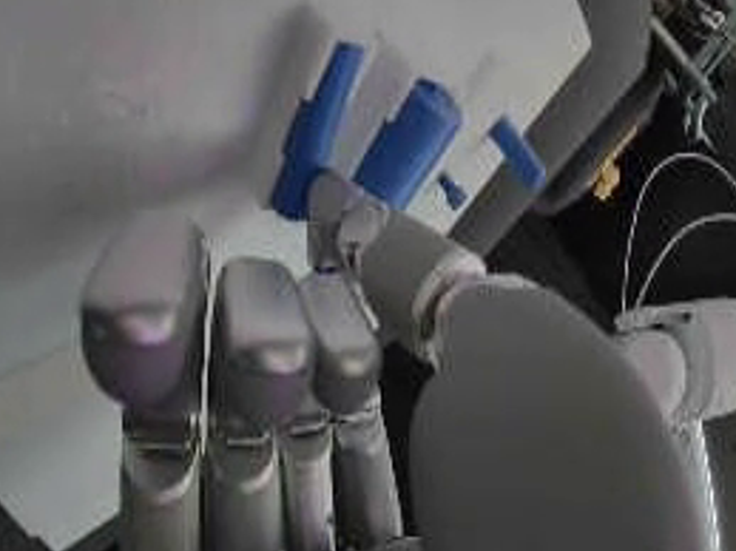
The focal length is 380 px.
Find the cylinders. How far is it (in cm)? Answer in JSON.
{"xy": [404, 140], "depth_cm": 13.1}
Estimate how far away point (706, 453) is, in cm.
233.5
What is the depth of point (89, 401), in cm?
13.5
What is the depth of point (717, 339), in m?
0.318
